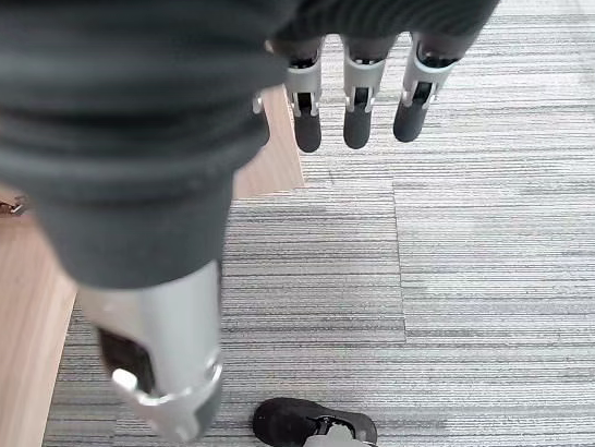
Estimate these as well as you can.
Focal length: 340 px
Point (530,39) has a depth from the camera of 0.727 m.
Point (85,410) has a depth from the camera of 0.497 m.
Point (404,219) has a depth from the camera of 0.590 m.
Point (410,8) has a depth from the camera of 0.077 m.
